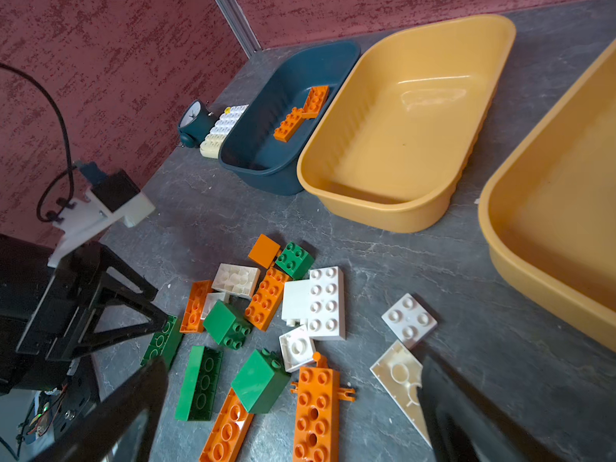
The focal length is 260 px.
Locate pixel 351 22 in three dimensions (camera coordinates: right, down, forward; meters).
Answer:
(0.089, -0.402, 0.537)

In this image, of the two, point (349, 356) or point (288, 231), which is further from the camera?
point (288, 231)

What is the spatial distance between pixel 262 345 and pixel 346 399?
0.10m

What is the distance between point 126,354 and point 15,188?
0.44m

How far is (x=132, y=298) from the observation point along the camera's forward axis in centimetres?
22.4

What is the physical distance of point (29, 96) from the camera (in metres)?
0.46

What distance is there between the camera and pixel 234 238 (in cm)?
38.8

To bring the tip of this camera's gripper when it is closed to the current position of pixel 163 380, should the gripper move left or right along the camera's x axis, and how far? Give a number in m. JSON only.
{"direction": "left", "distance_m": 0.045}

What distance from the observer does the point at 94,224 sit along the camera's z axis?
21.4cm

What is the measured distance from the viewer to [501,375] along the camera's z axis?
0.648 feet

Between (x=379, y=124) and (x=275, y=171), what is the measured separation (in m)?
0.16

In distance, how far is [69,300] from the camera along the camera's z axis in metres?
0.19

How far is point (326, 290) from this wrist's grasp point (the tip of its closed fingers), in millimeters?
167

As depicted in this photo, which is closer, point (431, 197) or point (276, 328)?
point (431, 197)

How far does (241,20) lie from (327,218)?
674mm

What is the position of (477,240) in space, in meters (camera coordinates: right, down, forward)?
(0.152, 0.007, 0.247)

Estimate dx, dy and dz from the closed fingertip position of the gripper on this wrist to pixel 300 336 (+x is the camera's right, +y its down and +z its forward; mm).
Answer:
(-2, 49, 164)

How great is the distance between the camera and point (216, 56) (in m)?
0.70

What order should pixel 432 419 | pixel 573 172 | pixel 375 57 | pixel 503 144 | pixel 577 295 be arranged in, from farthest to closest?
pixel 375 57
pixel 503 144
pixel 573 172
pixel 577 295
pixel 432 419

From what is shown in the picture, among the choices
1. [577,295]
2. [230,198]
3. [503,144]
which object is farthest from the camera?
[230,198]

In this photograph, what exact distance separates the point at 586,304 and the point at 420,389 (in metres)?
0.11

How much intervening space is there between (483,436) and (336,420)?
0.583ft

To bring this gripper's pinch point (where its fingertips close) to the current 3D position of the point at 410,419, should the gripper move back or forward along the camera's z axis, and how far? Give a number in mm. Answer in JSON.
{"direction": "forward", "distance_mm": 92}

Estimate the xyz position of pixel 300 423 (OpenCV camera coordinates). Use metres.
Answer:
(-0.007, 0.148, 0.217)

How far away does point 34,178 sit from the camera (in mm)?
505

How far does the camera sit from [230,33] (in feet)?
2.33

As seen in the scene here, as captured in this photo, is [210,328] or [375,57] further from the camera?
[375,57]
